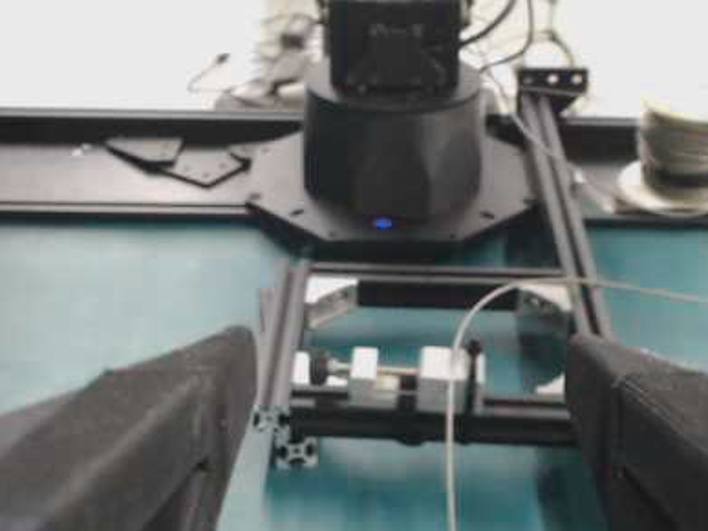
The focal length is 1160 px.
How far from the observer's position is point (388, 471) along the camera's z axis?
595mm

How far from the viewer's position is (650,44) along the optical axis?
116.6cm

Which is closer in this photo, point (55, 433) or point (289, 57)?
point (55, 433)

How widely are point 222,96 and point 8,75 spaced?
214 mm

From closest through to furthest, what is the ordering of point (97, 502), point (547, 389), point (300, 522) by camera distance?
1. point (97, 502)
2. point (300, 522)
3. point (547, 389)

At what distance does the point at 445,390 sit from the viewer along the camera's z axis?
0.570m

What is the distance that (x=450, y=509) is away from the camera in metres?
0.523

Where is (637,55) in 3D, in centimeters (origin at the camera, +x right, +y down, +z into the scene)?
(27.7, -20.5, 113.7)

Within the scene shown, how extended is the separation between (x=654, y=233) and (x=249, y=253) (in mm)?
287

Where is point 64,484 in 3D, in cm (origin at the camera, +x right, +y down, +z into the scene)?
(-2.4, 1.8, 9.8)

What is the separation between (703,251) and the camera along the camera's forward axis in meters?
0.804

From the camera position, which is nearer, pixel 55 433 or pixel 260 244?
pixel 55 433

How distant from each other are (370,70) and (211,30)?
0.483 meters

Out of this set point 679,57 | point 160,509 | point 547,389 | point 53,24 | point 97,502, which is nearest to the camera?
point 97,502

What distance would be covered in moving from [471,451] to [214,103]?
51.8 centimetres

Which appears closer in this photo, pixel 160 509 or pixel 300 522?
pixel 160 509

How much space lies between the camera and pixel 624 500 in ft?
0.464

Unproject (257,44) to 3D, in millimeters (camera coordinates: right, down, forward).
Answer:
(-96, -220, 1172)

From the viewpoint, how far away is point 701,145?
840 mm

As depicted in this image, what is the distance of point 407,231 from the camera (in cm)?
78.9

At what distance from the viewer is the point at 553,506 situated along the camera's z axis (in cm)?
56.9

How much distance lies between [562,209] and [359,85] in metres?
0.161

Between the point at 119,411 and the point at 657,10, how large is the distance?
123.7 centimetres
